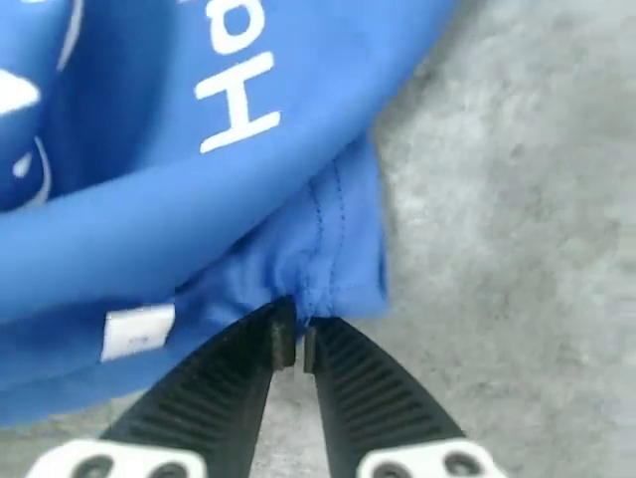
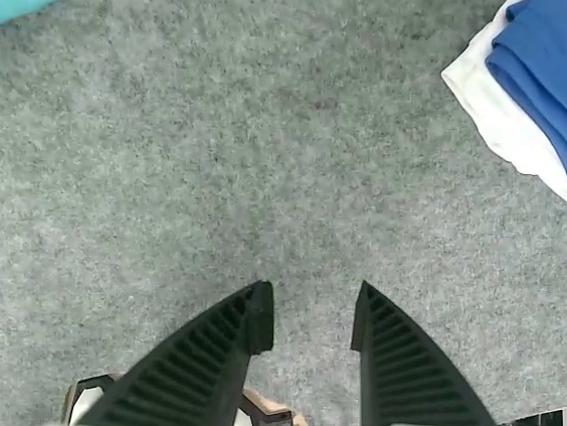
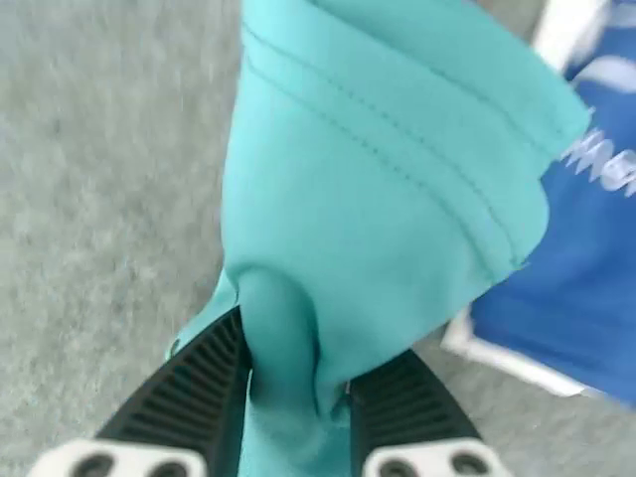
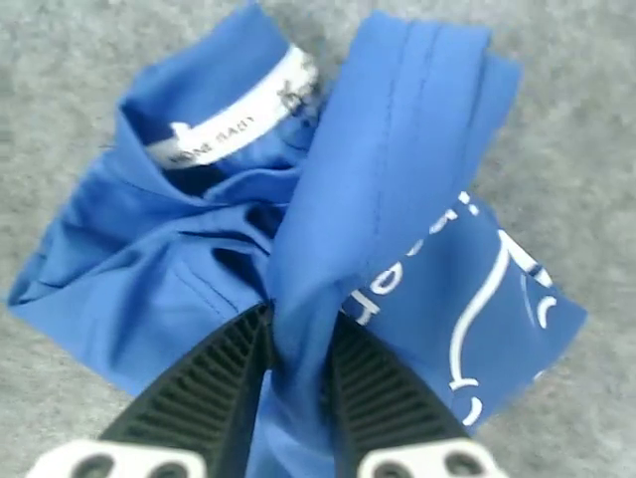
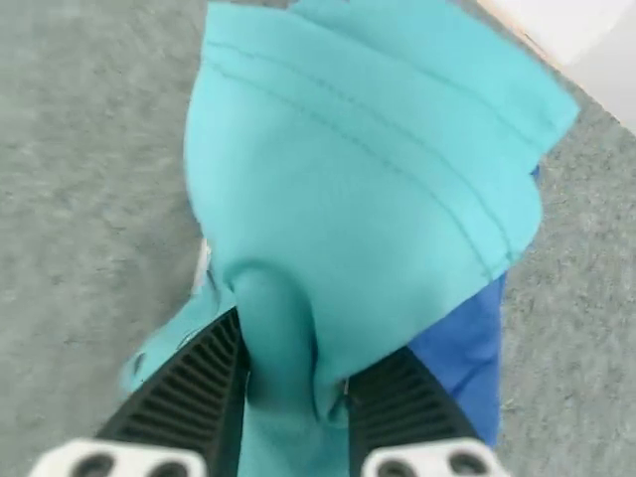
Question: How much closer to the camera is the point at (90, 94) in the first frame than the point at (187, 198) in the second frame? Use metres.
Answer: 0.130 m

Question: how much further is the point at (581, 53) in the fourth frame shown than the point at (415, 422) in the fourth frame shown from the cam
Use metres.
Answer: ~0.065 m

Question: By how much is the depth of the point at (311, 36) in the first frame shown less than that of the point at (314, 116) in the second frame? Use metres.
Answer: 0.121 m

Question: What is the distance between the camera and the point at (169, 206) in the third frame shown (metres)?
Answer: ~0.231 m

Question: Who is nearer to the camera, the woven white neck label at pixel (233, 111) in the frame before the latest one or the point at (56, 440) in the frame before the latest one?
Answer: the woven white neck label at pixel (233, 111) in the frame before the latest one

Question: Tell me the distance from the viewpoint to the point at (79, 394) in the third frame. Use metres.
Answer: ~0.239 m

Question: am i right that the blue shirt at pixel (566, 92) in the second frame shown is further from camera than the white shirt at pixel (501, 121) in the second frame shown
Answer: no

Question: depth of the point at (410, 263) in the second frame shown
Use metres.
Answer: ~0.246 m

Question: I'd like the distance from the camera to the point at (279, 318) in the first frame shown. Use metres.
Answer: ~0.112 m

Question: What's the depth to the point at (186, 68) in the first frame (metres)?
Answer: ~0.103 m

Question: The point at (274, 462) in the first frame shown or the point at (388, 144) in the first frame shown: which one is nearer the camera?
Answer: the point at (388, 144) in the first frame shown

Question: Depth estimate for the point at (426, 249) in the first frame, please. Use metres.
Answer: ~0.121 m

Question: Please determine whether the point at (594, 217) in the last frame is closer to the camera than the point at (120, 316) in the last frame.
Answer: no

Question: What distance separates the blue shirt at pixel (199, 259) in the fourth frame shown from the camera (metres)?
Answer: ~0.138 m

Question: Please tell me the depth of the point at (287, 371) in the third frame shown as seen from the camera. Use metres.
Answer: ~0.110 m

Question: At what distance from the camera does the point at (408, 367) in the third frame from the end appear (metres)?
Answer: ~0.102 m

